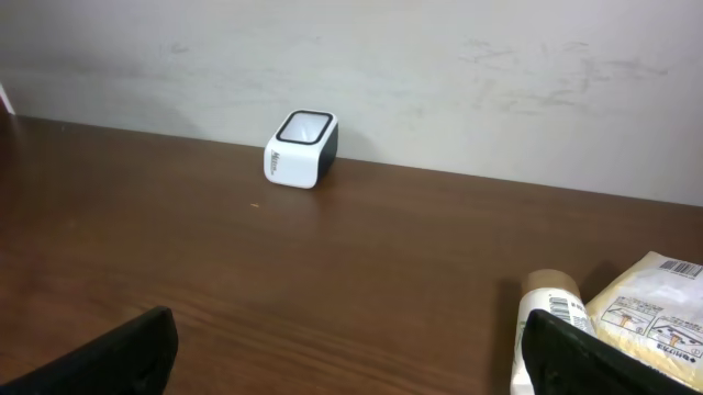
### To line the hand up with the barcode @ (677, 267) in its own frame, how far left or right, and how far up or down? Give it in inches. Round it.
It's 11 in right and 4 in down.

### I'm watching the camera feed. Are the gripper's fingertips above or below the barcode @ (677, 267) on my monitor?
The gripper's fingertips appear below the barcode @ (677, 267) in the photo.

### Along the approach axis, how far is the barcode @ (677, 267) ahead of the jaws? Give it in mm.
184 mm from the fingertips.

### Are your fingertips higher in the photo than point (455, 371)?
Yes.

